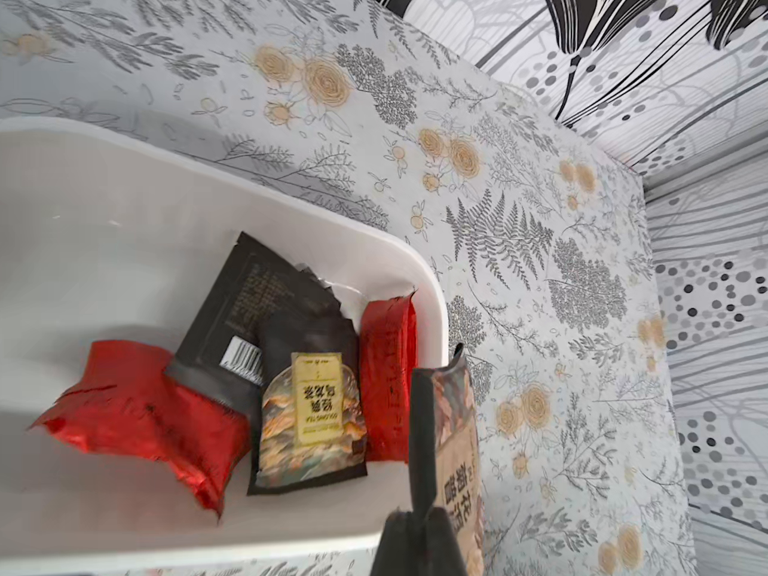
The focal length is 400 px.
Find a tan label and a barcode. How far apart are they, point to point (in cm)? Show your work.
Tan label: pixel (318, 377), depth ≈ 24.7 cm
Barcode: pixel (242, 354), depth ≈ 21.8 cm
Gap across the image ≈ 3.8 cm
Depth gap = 24.7 − 21.8 = 2.9 cm
Straight-line distance = √(gap across the image² + depth gap²) = √(3.8² + 2.9²) = 4.8 cm
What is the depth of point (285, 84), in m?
0.31
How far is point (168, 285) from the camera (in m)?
0.23
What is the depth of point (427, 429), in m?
0.09
